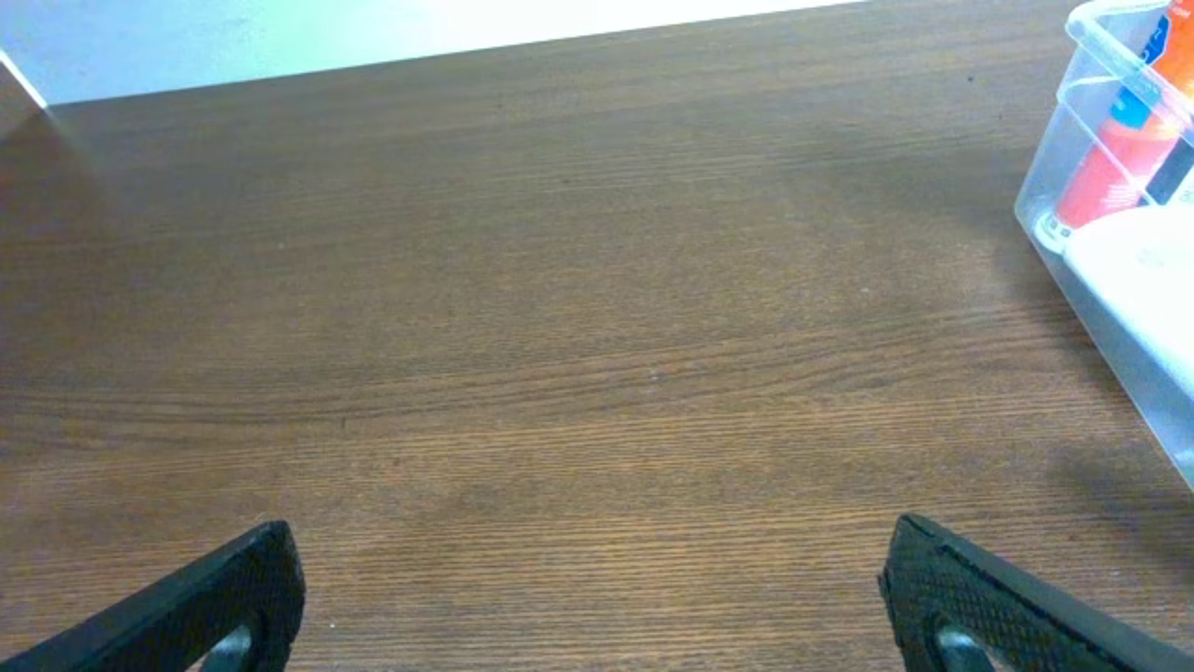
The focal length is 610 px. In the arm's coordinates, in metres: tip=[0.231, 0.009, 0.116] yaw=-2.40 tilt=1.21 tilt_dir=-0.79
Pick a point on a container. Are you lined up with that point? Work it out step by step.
Container: at (1116, 28)
Spot straight below the gripper: below the picture
Offset right in the picture ≈ 0.223 m
Offset up in the picture ≈ 0.236 m
Picture right, in the arm's axes = (cos(yaw), sin(yaw)) = (cos(-2.40), sin(-2.40)) = (-0.737, -0.675)
Picture up, in the arm's axes = (-sin(yaw), cos(yaw)) = (0.675, -0.737)
Move = offset right · picture right + offset up · picture up = 0.223 · (-0.737, -0.675) + 0.236 · (0.675, -0.737) = (-0.005, -0.324) m
Goal = tip + move = (0.231, 0.009) + (-0.005, -0.324) = (0.226, -0.315) m
Distance to move = √((-0.005)² + (-0.324)²) = 0.324 m
Lined up (within 0.02 m)? 0.324 ≥ 0.02, so no
